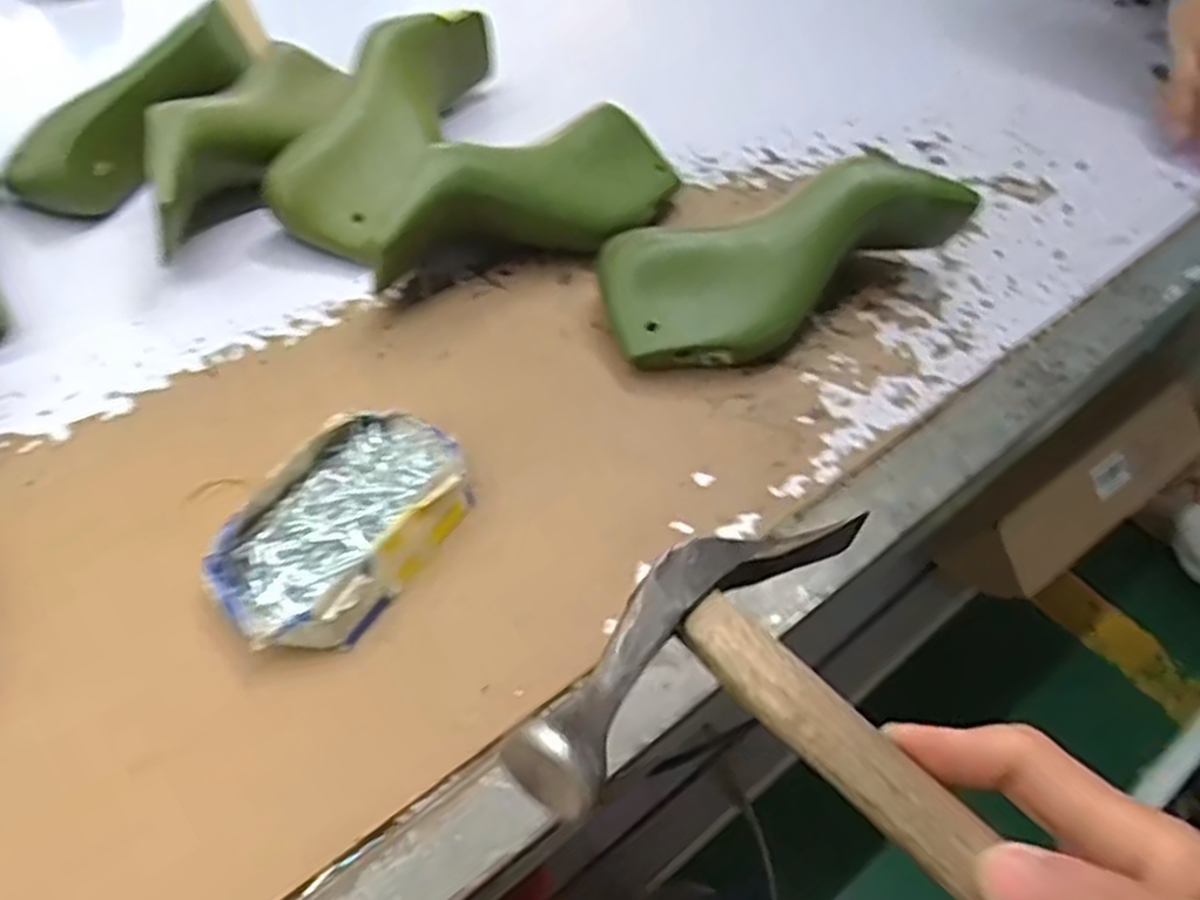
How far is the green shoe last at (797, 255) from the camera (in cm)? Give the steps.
Edge pixels: (607, 321), (979, 200)
Actual span ≈ 23.2 cm
Span in the image = √((979 - 607)² + (321 - 200)²) = 391 px
Focal length ≈ 880 px
Depth = focal length × actual span / span in the image = 880 × 23.2 / 391 = 52.2 cm
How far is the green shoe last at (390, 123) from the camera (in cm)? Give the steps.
Edge pixels: (467, 10), (325, 251)
Actual span ≈ 19.4 cm
Span in the image = √((467 - 325)² + (251 - 10)²) = 280 px
Depth = focal length × actual span / span in the image = 880 × 19.4 / 280 = 61.0 cm
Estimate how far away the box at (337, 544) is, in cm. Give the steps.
Edge pixels: (445, 433), (242, 636)
Actual span ≈ 14.0 cm
Span in the image = √((445 - 242)² + (636 - 433)²) = 287 px
Depth = focal length × actual span / span in the image = 880 × 14.0 / 287 = 42.9 cm
